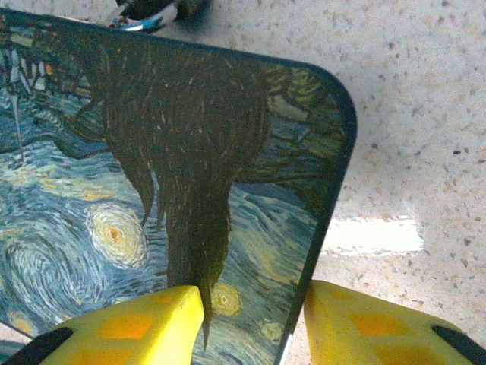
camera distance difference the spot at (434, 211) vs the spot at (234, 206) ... 1.8 in
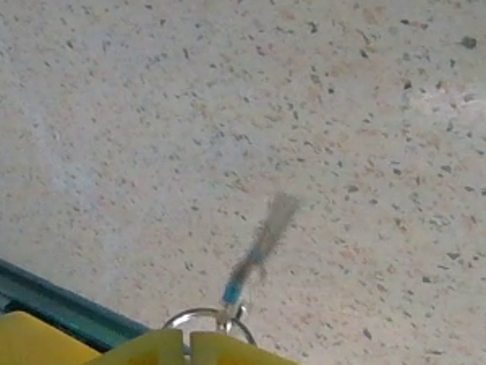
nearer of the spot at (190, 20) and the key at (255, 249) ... the spot at (190, 20)
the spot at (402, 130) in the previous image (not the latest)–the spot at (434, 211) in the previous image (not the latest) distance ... 1.5 in
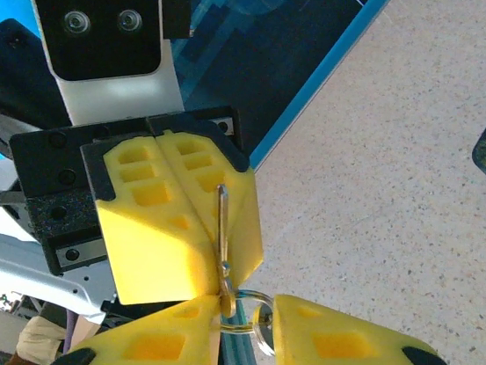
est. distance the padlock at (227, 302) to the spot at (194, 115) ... 3.9 in
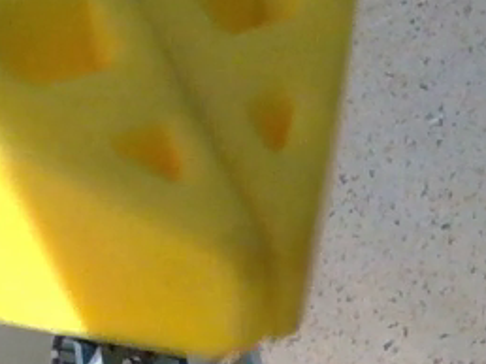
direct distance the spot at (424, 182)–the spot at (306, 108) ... 10.2 in
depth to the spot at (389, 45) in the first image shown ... 4.6 in
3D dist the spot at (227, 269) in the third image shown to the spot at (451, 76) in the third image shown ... 14.9 in
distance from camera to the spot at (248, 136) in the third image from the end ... 9.4 in
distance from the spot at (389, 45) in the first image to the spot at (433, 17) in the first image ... 0.7 in
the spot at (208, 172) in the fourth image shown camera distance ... 2.4 in
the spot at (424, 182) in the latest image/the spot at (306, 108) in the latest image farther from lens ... the spot at (424, 182) in the latest image
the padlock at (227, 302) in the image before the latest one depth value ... 3.5 in
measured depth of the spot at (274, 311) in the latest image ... 2.5 in
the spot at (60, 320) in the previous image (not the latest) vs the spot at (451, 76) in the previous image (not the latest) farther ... the spot at (60, 320) in the previous image (not the latest)
